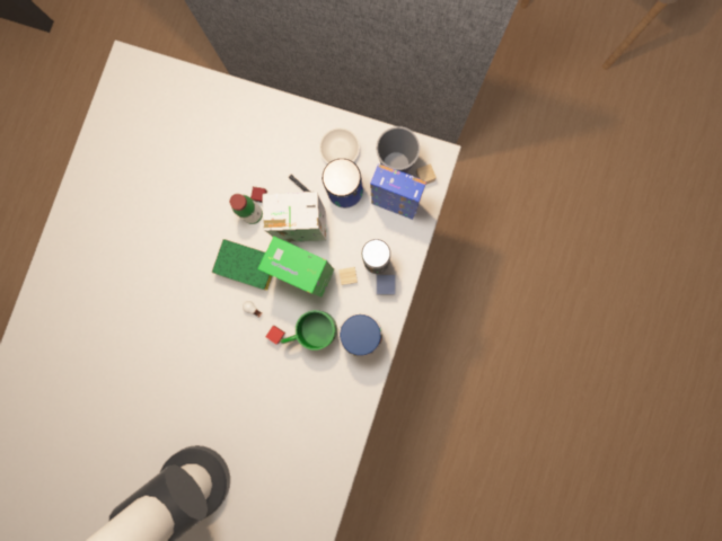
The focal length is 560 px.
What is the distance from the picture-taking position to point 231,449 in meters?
1.09

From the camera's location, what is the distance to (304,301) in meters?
1.12

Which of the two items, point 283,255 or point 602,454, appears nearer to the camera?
point 283,255

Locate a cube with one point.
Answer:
(385, 284)

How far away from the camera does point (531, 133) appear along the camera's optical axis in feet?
6.68

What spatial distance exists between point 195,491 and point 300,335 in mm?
326

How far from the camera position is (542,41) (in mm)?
2066

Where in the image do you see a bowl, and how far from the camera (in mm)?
(339, 144), 1138 mm

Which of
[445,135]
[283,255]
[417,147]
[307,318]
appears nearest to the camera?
[283,255]

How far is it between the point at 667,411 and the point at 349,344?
1.48 m

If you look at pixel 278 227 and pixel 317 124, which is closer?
pixel 278 227

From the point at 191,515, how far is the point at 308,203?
21.33 inches

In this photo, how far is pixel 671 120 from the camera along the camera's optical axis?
202.3 cm

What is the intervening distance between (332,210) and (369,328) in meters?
0.28

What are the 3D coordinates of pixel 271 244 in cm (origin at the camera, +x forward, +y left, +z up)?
(95.7, 15.5, 4.6)

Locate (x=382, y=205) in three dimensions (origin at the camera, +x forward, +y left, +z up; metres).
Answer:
(1.097, -0.043, 0.128)

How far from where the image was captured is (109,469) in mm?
1099

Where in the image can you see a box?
(396, 191)

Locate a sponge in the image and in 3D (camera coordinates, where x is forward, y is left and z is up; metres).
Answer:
[241,264], at (1.086, 0.233, 0.012)

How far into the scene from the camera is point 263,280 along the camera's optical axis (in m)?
1.08

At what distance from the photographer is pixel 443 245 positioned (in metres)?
2.01
